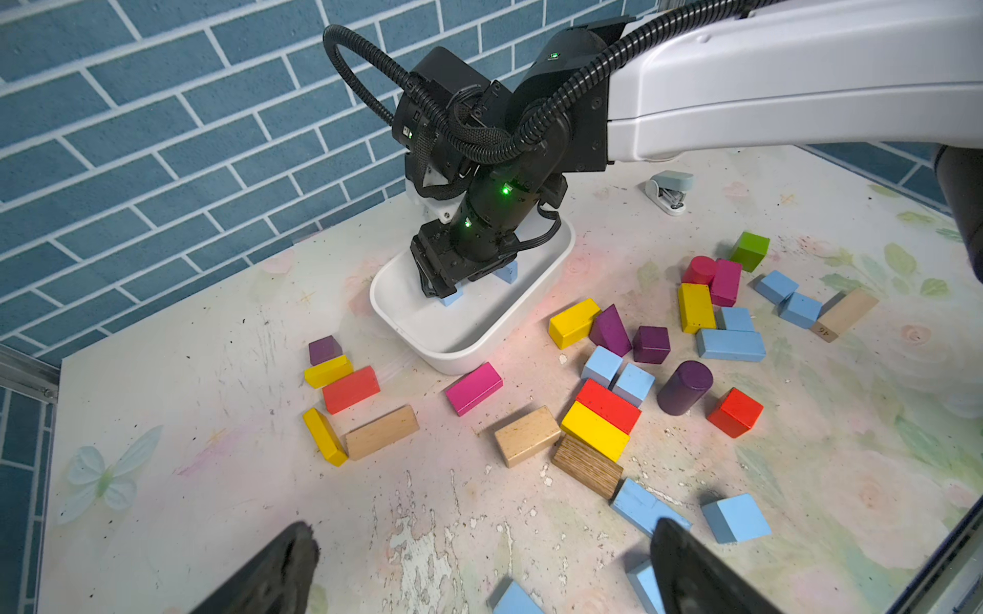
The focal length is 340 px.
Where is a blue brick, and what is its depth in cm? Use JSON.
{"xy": [155, 69], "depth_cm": 36.6}
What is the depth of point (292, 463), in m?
0.366
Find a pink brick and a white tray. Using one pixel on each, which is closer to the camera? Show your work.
Pink brick: pixel (476, 387), depth: about 37.5 cm
White tray: pixel (455, 335), depth: about 42.7 cm
Compare the depths: 37.5 < 42.7
Closer to the camera: pink brick
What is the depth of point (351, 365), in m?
0.415
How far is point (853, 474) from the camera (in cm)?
31.3
